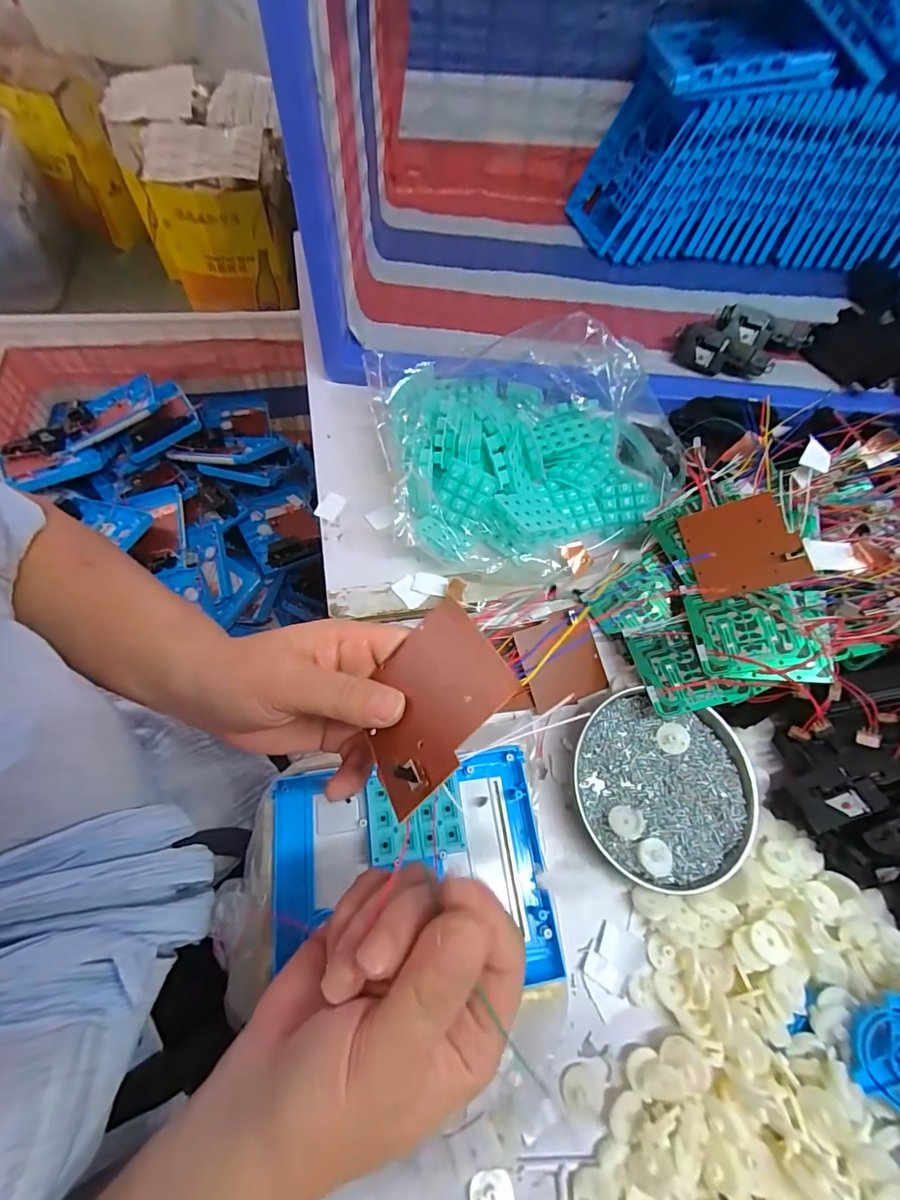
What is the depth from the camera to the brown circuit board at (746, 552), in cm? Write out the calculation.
Opposite edges: (692, 569), (799, 535)
True size across the view ≈ 8.7 cm
Apparent size = sqrt((799 - 692)^2 + (569 - 535)^2) = 112 px
Focal length ≈ 470 px
Distance from the camera = focal length * true size / apparent size = 470 * 8.7 / 112 = 36.5 cm
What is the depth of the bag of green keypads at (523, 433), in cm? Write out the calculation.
Opposite edges: (394, 517), (680, 457)
True size across the view ≈ 26.7 cm
Apparent size = sqrt((680 - 394)^2 + (517 - 457)^2) = 292 px
Distance from the camera = focal length * true size / apparent size = 470 * 26.7 / 292 = 43.0 cm
